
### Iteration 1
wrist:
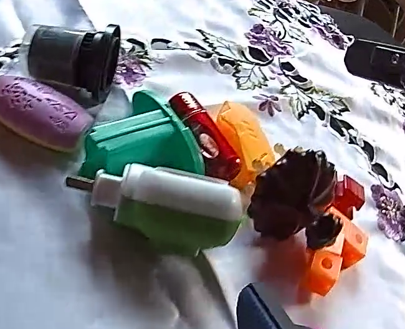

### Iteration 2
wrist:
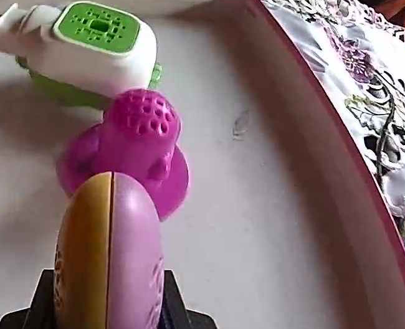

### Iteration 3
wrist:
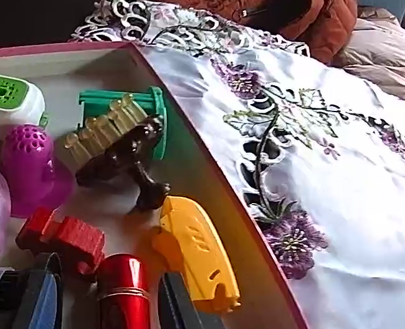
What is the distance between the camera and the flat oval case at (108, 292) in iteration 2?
7.7 centimetres

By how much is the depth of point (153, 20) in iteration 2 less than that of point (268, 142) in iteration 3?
9.2 centimetres

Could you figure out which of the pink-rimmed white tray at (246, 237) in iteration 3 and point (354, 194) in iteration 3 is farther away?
point (354, 194) in iteration 3

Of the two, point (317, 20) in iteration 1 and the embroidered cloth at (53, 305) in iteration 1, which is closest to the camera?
the embroidered cloth at (53, 305) in iteration 1

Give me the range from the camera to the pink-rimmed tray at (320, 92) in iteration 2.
21.7 centimetres

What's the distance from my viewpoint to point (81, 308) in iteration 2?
7.7 centimetres

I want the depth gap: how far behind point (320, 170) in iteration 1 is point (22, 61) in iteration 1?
3.9 centimetres

